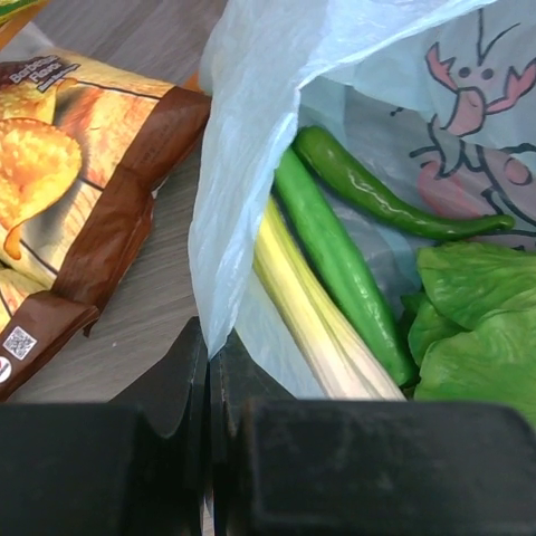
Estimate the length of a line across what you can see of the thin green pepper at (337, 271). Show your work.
Physical span ≈ 3.1 cm
Endpoints: (321, 280), (363, 258)
Span in pixels = √((363 − 321)² + (280 − 258)²) = 47 px
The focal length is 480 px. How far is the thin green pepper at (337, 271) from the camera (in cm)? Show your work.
Distance from the camera = focal length × physical span / span in pixels = 480 × 3.1 / 47 = 31.7 cm
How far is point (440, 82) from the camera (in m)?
0.245
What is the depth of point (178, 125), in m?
0.296
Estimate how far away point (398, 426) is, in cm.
3.3
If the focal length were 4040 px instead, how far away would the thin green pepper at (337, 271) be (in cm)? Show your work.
Distance from the camera = focal length × physical span / span in pixels = 4040 × 3.1 / 47 = 266.5 cm
